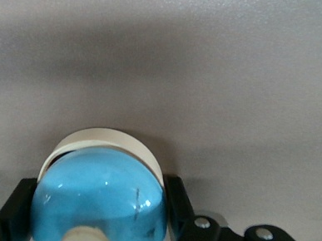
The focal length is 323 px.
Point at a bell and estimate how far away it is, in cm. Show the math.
Position in the image: (99, 205)
Endpoints: (32, 200), (166, 200)
Apparent span = 166 - 32 = 134 px
Real span ≈ 5.4 cm
Distance from the camera = focal length · real span / apparent span = 323 · 5.4 / 134 = 13.0 cm
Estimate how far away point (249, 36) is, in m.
0.138
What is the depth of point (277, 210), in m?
0.152
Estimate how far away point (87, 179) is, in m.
0.124
